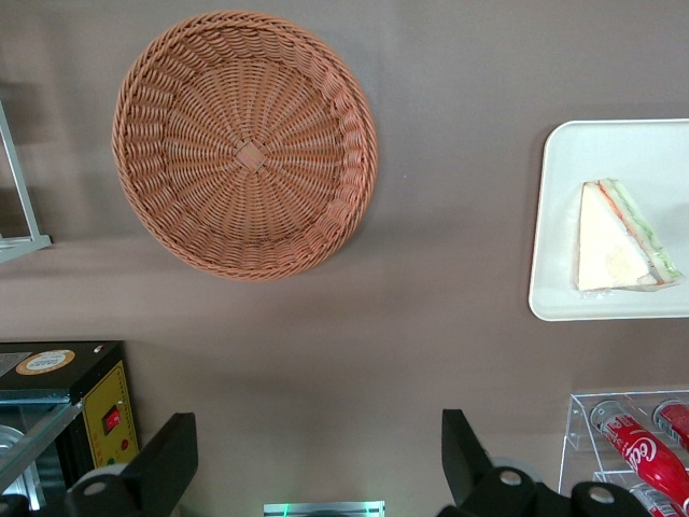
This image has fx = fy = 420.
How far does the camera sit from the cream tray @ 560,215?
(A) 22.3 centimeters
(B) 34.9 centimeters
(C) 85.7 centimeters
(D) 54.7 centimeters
(D)
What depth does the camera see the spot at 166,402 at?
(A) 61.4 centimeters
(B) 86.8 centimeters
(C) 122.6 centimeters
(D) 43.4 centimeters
(A)
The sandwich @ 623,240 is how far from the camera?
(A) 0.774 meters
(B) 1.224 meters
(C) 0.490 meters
(C)
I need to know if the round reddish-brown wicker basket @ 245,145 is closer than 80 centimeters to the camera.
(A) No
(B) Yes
(B)
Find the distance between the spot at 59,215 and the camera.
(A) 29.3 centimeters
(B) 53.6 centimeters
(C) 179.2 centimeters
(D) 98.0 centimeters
(B)
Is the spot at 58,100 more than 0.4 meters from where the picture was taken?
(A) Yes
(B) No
(A)
